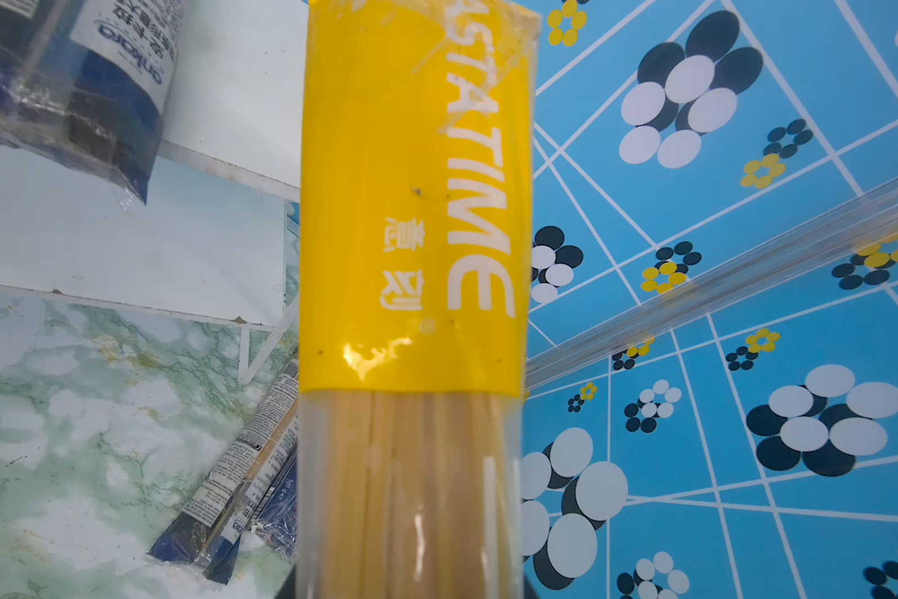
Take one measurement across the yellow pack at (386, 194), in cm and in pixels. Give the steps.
Actual span ≈ 5.1 cm
Edges: (301, 191), (531, 200)
Apparent span = √((531 - 301)² + (200 - 191)²) = 230 px
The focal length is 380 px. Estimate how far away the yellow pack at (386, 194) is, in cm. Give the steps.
Distance from the camera = focal length × actual span / apparent span = 380 × 5.1 / 230 = 8.4 cm
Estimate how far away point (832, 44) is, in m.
0.343
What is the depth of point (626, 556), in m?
0.455
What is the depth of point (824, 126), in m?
0.382
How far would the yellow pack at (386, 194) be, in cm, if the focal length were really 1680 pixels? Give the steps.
Distance from the camera = focal length × actual span / apparent span = 1680 × 5.1 / 230 = 37.3 cm
